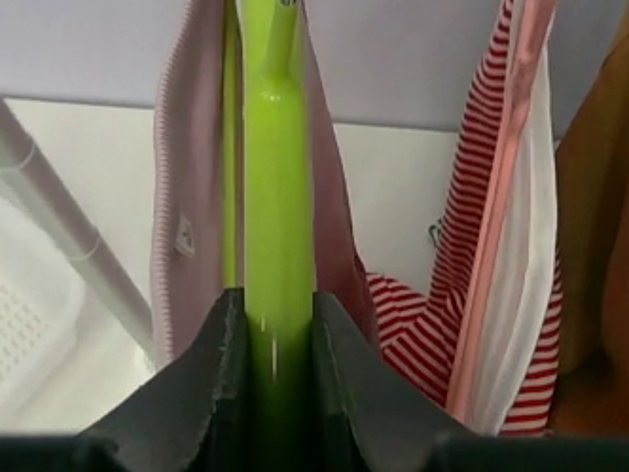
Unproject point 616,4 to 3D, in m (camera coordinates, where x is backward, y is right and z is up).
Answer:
(-0.537, 0.219, 0.168)

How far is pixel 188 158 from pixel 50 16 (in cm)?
52.9

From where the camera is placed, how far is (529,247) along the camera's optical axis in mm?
298

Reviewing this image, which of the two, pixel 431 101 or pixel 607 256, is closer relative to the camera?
pixel 607 256

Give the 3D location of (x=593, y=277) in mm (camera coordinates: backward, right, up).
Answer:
(-483, 179, -27)

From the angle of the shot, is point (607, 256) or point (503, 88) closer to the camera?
point (503, 88)

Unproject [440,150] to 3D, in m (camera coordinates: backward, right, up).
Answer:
(-0.712, 0.120, 0.082)

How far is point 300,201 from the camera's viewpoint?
0.431ft

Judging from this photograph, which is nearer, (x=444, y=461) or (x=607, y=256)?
(x=444, y=461)

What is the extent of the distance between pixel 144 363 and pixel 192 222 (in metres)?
0.45

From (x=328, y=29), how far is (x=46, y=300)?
34.3 cm

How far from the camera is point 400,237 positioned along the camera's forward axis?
2.215ft

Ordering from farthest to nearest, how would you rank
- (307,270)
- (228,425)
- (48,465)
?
1. (307,270)
2. (228,425)
3. (48,465)

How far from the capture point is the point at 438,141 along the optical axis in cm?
71.6

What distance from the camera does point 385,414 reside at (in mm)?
86

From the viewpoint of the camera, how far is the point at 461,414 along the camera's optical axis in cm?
28.8

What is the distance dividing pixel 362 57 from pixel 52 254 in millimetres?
306

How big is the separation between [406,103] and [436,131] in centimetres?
4.9

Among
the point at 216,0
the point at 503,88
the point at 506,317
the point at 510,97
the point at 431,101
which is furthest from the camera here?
the point at 431,101

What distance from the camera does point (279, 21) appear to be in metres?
0.14

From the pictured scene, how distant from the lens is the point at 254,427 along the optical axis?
0.12m

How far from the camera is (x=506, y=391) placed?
0.899ft

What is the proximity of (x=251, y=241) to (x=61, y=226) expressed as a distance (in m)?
0.27
